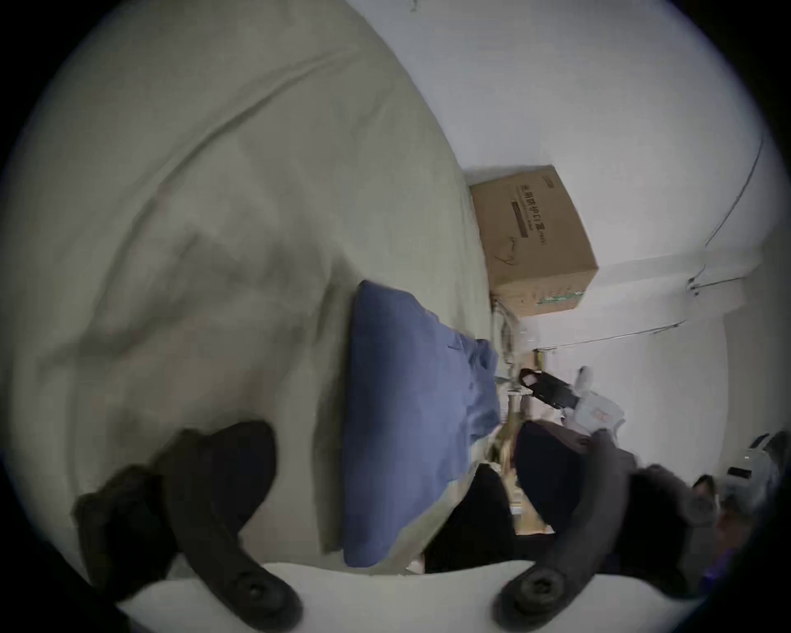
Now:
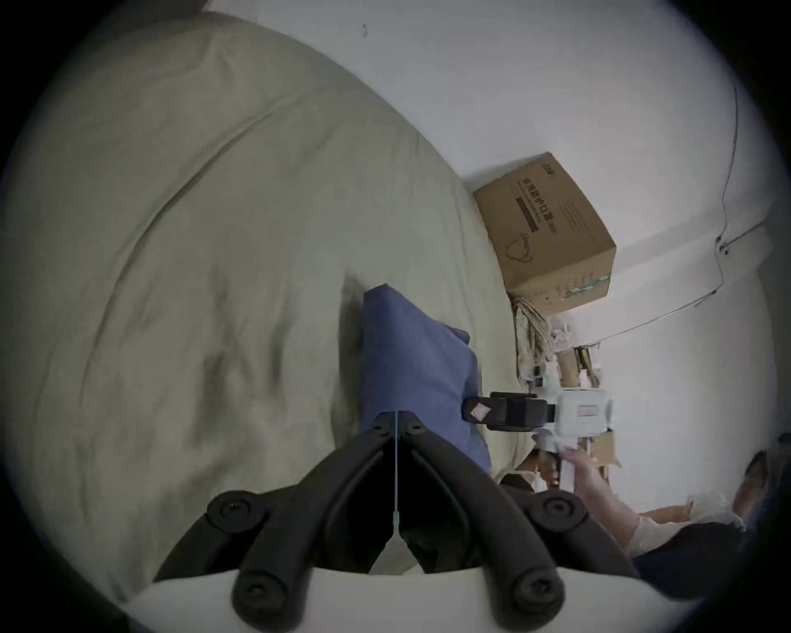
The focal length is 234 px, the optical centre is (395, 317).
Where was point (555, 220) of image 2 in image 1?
[545, 231]
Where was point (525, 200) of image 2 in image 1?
[520, 206]
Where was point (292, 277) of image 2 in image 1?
[353, 259]
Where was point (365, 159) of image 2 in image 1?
[402, 136]
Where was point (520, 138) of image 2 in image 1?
[529, 146]
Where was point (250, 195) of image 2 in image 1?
[311, 146]
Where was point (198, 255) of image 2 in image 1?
[250, 209]
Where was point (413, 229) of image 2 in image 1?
[435, 219]
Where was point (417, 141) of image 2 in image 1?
[433, 127]
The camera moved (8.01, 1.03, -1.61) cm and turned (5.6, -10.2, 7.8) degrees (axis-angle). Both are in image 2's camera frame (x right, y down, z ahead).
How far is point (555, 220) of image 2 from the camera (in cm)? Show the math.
Same point in image 1: (545, 231)
Lens distortion: too large to triangulate
Estimated depth ≈ 76.5 cm
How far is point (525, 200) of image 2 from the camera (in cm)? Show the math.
Same point in image 1: (520, 206)
Lens distortion: too large to triangulate
Estimated depth ≈ 87.6 cm
